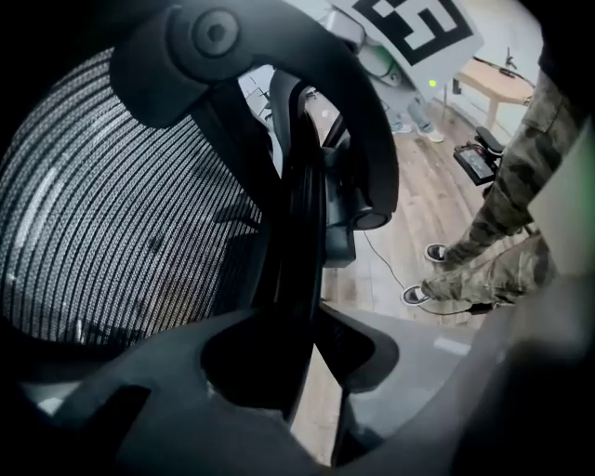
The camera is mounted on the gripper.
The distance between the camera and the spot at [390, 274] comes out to 76 cm.
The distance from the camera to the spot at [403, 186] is 90 cm.
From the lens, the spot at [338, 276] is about 91 cm away.
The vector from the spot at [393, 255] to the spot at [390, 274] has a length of 13 cm.
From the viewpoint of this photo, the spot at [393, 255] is 79 cm away.
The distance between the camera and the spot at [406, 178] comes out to 90 cm.
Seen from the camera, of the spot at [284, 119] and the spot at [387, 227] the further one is the spot at [387, 227].
